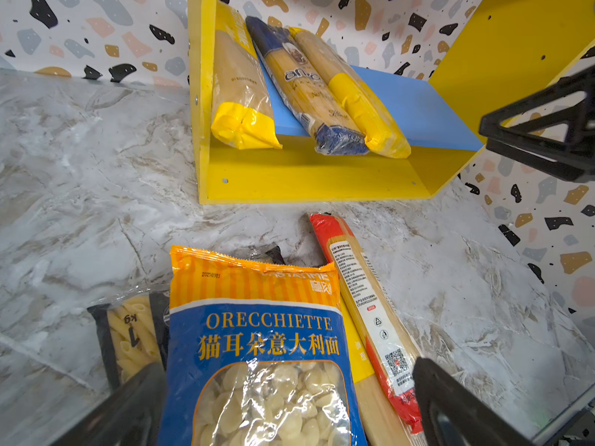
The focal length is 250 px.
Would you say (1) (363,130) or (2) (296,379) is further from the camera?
(1) (363,130)

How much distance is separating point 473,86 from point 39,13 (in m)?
0.75

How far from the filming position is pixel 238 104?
0.810ft

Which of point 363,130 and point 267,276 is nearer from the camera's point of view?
point 267,276

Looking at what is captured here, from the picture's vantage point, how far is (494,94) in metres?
0.47

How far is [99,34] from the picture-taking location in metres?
0.44

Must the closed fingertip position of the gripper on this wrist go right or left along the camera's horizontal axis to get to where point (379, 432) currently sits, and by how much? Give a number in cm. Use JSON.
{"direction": "right", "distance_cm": 9.0}

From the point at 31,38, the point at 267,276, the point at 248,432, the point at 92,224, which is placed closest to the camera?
the point at 248,432

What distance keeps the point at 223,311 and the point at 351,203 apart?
1.166 ft

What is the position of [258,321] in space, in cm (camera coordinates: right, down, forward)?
(-3.3, 7.8, 20.8)

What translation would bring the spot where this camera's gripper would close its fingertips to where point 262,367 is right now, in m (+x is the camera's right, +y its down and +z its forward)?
(-0.025, 0.052, 0.103)

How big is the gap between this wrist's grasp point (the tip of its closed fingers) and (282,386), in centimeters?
12.4

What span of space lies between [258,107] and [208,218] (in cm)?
18.3

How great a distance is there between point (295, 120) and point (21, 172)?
368 millimetres

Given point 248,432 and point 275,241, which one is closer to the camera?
point 248,432

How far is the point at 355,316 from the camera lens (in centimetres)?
32.3

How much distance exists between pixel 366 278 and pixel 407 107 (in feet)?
1.02

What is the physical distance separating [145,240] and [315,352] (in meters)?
0.26

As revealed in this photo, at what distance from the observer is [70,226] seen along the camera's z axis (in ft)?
1.01

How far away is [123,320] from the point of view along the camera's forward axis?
23.4 centimetres

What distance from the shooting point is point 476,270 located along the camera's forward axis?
509 mm

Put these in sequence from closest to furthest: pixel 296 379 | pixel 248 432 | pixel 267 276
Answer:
pixel 248 432 → pixel 296 379 → pixel 267 276

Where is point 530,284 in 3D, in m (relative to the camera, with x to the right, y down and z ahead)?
(0.495, 0.123, 0.541)

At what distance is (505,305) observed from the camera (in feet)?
1.58

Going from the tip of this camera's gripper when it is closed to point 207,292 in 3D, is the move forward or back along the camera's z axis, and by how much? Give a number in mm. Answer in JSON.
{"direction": "forward", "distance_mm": 120}

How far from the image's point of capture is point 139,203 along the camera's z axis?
0.35m

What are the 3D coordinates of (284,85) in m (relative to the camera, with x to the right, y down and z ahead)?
(-0.018, -0.168, 0.338)
